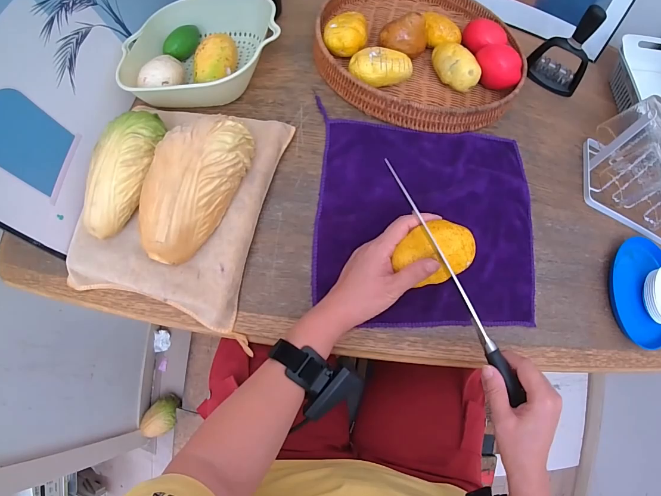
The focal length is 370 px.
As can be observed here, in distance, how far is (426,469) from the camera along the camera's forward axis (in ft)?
1.264

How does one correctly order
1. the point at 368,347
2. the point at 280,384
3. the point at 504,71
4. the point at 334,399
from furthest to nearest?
1. the point at 504,71
2. the point at 368,347
3. the point at 334,399
4. the point at 280,384

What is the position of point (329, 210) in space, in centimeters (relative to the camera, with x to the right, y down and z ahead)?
(-0.1, -4.5, 44.3)

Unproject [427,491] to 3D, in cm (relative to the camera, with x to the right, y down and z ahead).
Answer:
(10.6, 27.7, 34.1)

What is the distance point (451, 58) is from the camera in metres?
0.456

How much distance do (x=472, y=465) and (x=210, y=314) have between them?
1.258ft

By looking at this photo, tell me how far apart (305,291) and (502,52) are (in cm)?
44.2

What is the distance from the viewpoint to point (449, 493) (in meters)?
0.357

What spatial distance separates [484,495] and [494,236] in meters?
0.314

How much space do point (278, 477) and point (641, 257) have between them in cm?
60.6

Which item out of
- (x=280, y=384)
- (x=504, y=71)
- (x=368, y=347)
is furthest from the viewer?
(x=504, y=71)

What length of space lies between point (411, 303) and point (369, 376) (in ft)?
0.571

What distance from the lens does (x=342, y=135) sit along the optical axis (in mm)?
478

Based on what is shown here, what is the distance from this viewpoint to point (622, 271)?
0.416 m

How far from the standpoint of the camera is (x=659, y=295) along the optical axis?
369 mm

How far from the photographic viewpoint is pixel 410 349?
398 millimetres

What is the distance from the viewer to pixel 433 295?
40.9cm

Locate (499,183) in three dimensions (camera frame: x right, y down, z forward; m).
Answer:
(0.225, -0.091, 0.453)

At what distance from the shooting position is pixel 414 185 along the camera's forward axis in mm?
450

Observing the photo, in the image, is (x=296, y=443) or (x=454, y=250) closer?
(x=454, y=250)

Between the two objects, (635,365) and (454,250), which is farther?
(635,365)

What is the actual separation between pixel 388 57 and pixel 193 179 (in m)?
0.305
